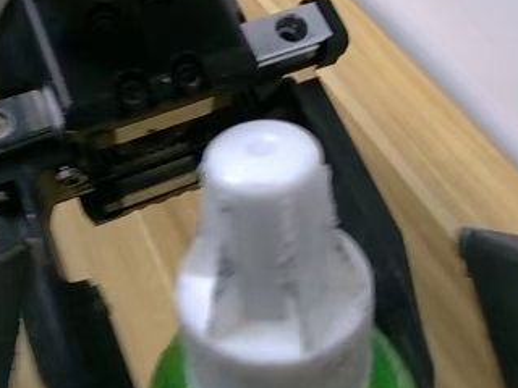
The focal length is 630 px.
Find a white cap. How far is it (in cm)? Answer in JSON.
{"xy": [277, 306], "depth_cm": 7.8}
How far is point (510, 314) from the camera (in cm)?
8.6
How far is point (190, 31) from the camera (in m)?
0.113
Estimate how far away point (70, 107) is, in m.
0.108
